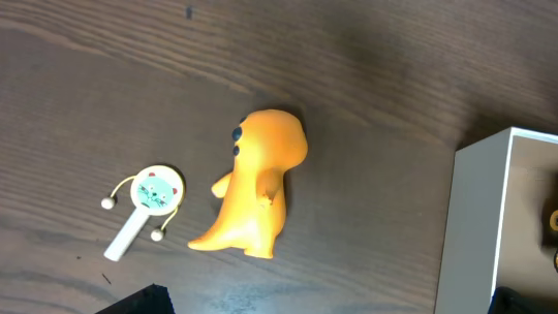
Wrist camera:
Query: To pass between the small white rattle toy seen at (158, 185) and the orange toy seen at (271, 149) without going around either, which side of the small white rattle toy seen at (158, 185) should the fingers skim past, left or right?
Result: Right.
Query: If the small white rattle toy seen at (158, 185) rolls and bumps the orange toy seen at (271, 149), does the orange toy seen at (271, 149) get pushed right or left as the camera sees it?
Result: Right.
